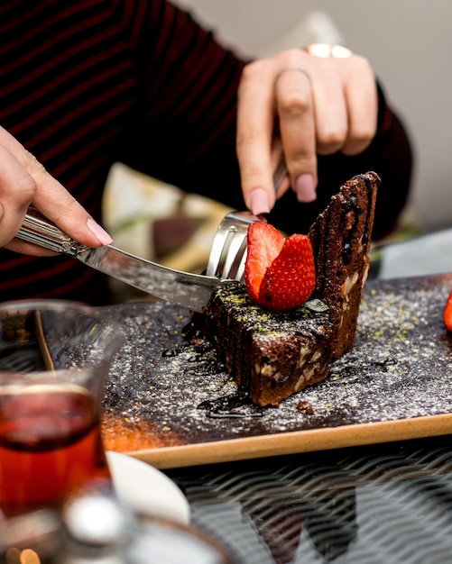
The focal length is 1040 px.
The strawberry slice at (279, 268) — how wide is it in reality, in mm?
30 mm
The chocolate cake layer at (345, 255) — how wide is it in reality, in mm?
24 mm
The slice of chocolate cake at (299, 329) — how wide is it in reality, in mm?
56 mm
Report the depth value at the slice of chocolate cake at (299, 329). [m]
0.435 m
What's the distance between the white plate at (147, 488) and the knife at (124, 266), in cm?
14.3 cm
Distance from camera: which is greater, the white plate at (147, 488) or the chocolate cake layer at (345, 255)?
the chocolate cake layer
